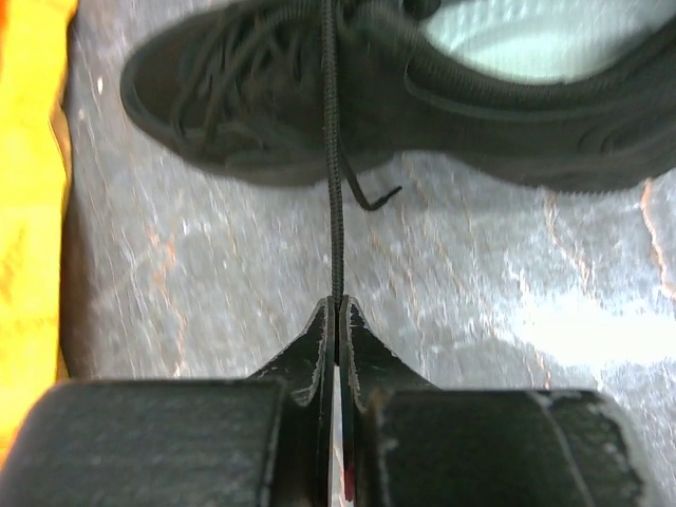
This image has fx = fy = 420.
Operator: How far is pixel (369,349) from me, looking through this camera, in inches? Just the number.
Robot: 3.8
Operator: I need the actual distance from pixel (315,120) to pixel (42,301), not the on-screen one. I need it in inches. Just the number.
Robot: 8.7
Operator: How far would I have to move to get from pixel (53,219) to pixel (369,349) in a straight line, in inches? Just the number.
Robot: 10.9
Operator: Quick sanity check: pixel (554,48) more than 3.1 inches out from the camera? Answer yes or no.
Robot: Yes.
